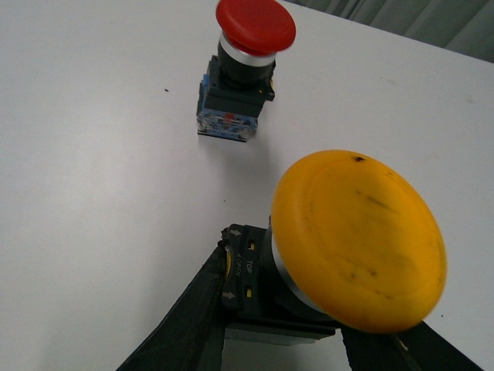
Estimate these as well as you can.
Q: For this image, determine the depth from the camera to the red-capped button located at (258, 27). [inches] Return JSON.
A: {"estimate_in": 5.1}
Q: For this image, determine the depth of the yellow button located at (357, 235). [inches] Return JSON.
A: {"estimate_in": 2.3}
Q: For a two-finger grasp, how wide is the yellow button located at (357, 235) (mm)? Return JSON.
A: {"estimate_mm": 38}
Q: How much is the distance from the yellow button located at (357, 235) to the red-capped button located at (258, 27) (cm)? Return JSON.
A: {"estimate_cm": 10.6}
